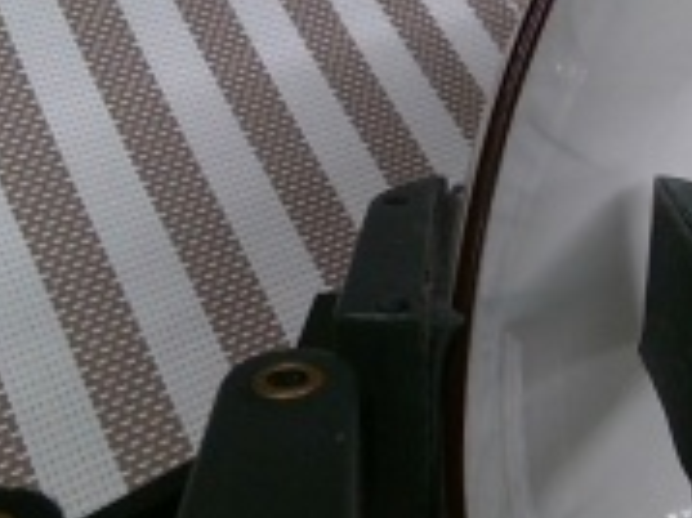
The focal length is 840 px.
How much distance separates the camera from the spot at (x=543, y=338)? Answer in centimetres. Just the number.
9.7

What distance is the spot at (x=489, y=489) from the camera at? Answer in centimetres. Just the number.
9.0

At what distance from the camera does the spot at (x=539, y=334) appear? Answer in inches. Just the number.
3.8

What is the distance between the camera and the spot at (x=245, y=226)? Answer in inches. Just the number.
6.7

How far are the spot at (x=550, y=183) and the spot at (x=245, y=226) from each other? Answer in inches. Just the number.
3.4

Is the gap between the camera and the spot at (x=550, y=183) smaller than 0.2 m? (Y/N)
Y

